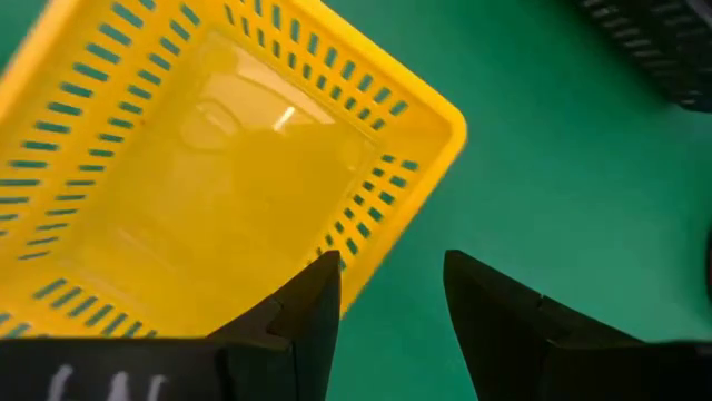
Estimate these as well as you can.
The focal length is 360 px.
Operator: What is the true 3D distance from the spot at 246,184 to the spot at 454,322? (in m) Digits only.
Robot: 0.103
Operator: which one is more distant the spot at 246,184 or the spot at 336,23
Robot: spot at 246,184
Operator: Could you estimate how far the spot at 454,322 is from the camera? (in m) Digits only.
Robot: 0.098
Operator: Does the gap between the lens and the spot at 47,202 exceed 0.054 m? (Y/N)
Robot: Y
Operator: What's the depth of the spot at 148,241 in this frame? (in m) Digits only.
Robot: 0.154
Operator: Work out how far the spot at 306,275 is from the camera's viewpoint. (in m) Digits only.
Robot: 0.086
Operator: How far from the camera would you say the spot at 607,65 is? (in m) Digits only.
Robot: 0.171
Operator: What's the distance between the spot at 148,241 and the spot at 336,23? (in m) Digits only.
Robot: 0.120
